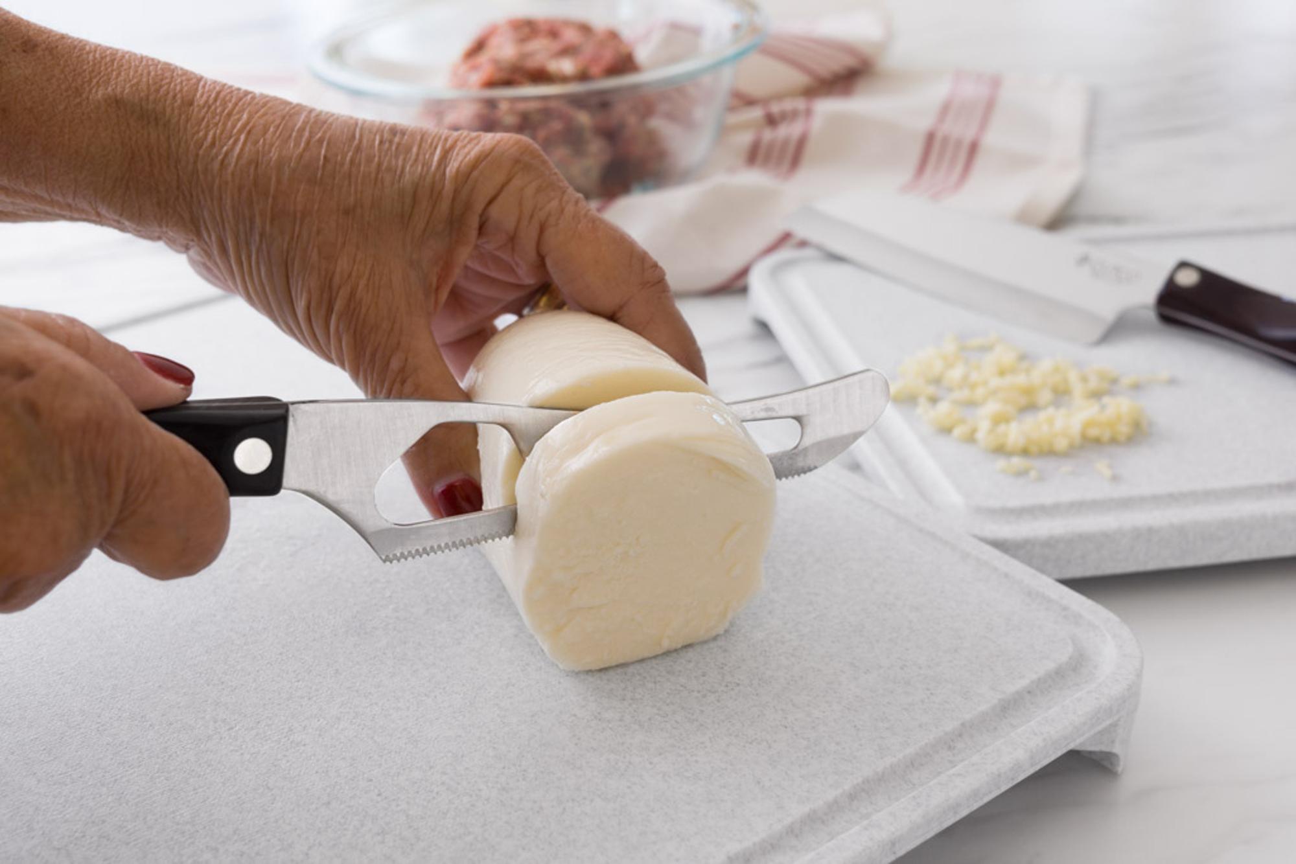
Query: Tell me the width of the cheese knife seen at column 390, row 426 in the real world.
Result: About 1.3 inches.
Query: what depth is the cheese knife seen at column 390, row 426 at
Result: About 17.2 inches.
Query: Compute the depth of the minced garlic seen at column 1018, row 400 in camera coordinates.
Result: About 22.4 inches.
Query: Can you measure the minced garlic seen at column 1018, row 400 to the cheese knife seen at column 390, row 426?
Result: About 8.5 inches.
